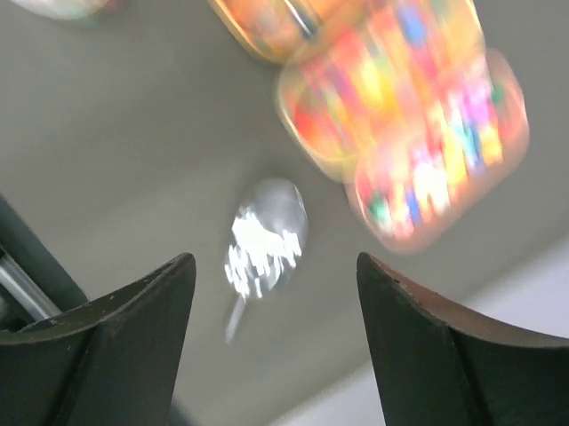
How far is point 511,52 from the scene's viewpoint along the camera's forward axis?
36.4 cm

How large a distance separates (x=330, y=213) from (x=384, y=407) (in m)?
0.266

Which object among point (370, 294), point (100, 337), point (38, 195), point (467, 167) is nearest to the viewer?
point (100, 337)

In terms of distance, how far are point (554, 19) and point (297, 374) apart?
1.588 feet

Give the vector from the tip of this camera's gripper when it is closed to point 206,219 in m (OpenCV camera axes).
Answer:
(-0.072, -0.017, 0.190)

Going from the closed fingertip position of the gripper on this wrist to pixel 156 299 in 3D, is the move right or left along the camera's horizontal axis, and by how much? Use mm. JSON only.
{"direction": "left", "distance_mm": 34}

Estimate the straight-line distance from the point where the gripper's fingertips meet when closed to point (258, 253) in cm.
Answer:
21.4

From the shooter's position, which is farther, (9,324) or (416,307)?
(9,324)

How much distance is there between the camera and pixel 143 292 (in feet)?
0.328

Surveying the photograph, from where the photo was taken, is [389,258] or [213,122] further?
[389,258]

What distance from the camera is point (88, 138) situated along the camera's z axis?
295 millimetres

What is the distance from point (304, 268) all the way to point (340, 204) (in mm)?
80

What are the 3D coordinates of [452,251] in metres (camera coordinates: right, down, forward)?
(0.204, 0.043, 0.421)

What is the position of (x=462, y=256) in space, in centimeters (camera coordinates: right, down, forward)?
(22.0, 5.1, 42.7)

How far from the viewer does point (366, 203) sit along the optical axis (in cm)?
34.5

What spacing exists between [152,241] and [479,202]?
368mm

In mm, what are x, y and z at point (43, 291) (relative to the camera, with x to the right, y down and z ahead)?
(-230, 72, 328)

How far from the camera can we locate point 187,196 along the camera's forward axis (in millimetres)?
328

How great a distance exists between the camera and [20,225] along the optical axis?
30.2 cm

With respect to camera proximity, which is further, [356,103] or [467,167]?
[467,167]

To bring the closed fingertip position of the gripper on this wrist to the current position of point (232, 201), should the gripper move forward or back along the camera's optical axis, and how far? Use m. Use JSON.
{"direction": "forward", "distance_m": 0.190}

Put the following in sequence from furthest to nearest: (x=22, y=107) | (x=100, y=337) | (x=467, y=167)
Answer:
(x=467, y=167) → (x=22, y=107) → (x=100, y=337)

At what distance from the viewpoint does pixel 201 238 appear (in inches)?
13.49

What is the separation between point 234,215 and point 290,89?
5.09 inches

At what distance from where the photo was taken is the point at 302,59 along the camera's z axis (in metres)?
0.296

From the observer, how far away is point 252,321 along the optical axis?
38.3 cm

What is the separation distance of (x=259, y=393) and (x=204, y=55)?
371 millimetres
